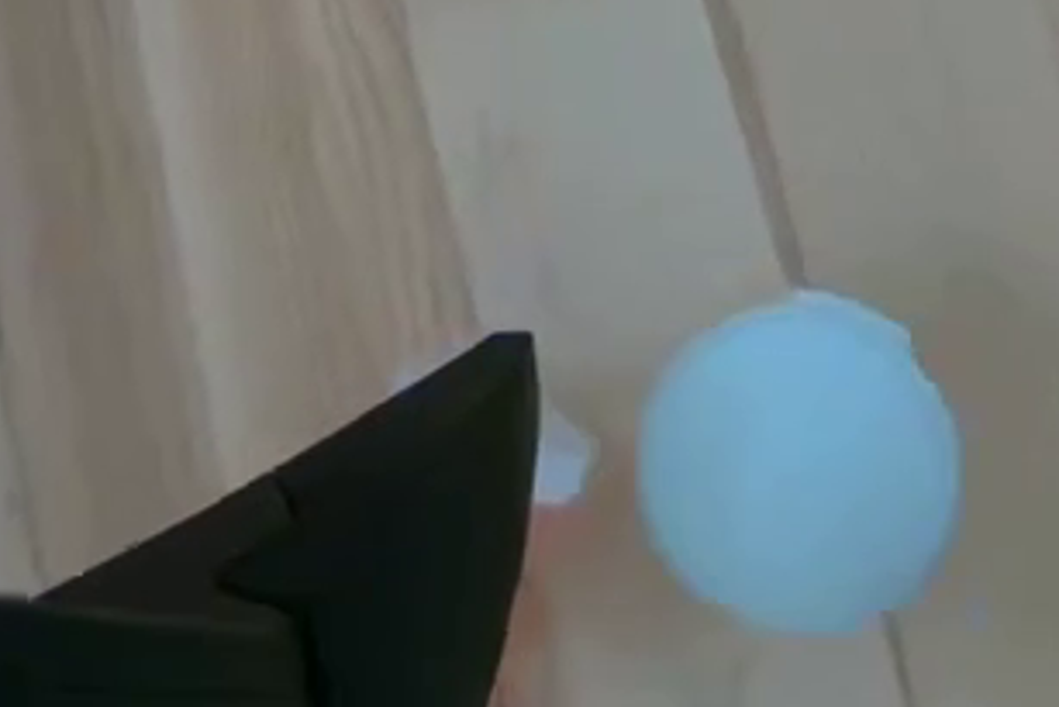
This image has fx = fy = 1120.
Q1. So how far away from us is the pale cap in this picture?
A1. 84 mm

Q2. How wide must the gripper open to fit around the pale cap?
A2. 26 mm

